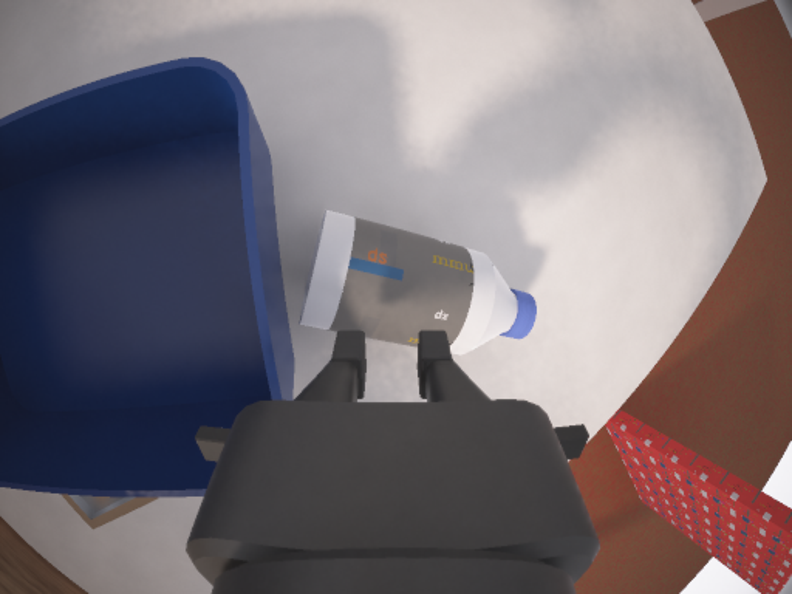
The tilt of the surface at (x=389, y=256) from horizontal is 30 deg.
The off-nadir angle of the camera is 17 deg.
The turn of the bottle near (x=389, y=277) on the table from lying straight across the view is 15 deg.
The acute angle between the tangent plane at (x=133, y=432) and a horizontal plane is 90 deg.
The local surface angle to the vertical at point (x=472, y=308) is 89 deg.
